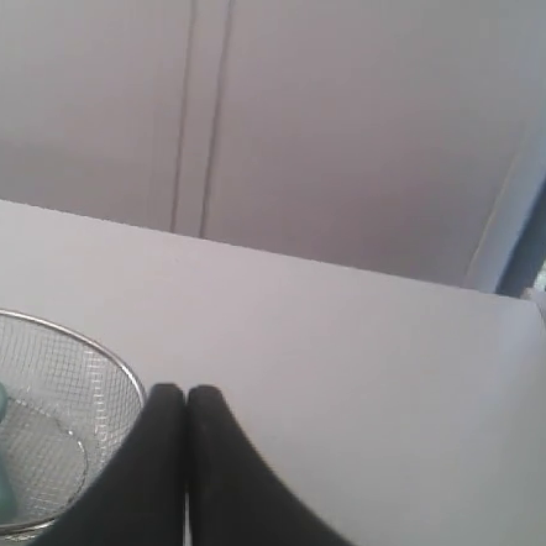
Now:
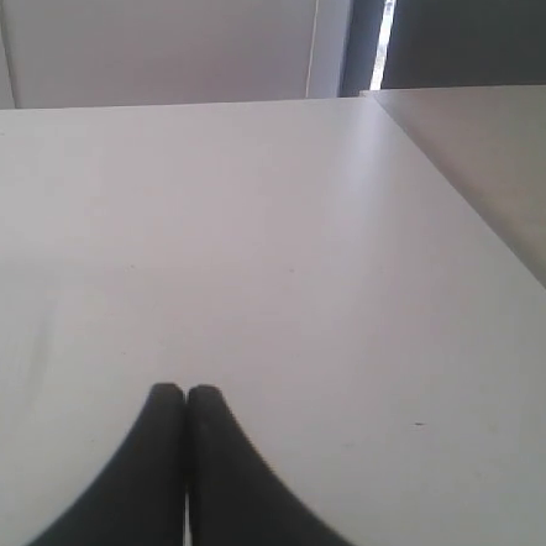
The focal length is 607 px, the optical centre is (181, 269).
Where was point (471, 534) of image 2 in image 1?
out of view
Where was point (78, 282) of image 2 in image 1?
hidden
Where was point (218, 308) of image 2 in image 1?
[337, 502]
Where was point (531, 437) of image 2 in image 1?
out of view
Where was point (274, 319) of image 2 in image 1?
[383, 530]
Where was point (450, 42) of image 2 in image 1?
out of view
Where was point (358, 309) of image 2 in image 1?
[460, 544]
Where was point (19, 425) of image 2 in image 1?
out of view
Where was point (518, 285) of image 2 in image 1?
out of view
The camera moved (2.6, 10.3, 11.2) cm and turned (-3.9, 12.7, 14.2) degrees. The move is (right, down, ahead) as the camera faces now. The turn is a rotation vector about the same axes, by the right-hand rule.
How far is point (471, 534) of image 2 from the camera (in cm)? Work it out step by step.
Same point in image 1: out of view, so can't triangulate
Depth ≈ 27.1 cm
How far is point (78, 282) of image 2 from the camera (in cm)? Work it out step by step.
Same point in image 1: hidden, so can't triangulate
Depth ≈ 43.2 cm
